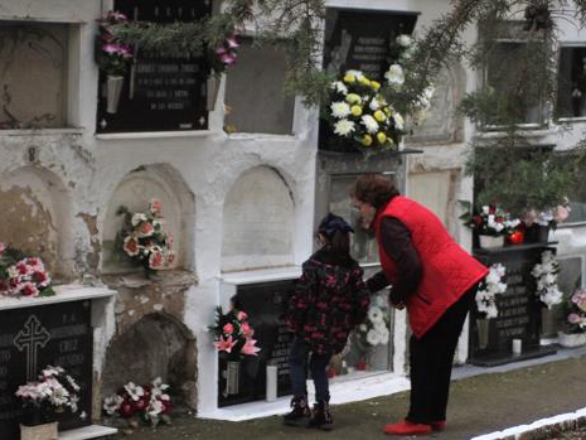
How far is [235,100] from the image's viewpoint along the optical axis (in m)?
11.1

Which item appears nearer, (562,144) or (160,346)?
(160,346)

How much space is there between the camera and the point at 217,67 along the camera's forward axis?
1031cm

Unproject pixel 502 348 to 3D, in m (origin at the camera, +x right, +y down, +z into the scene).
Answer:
(1.73, 1.06, 13.27)

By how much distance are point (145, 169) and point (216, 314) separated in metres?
1.11

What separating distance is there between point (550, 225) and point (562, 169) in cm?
592

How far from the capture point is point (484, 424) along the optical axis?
397 inches

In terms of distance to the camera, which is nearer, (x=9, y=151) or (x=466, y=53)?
(x=466, y=53)

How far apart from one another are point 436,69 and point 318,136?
4.21 m

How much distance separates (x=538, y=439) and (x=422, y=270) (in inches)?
44.8

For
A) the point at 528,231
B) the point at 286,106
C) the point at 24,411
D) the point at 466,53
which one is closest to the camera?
the point at 466,53

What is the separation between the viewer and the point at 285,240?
11.4 m

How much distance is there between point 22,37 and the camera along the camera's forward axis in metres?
9.57

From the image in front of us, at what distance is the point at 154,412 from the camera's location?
10316 millimetres

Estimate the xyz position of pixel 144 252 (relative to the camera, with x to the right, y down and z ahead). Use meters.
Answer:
(-0.94, 0.21, 10.18)

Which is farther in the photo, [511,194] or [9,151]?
[9,151]

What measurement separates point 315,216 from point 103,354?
88.5 inches

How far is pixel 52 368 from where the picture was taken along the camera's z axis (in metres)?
9.43

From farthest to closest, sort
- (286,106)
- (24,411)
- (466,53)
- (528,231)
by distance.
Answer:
(528,231)
(286,106)
(24,411)
(466,53)

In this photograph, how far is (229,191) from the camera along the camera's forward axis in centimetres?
1094

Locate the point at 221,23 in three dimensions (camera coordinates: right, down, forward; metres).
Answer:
(-0.31, -0.86, 7.05)

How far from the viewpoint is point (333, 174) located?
458 inches

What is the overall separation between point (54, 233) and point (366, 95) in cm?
275
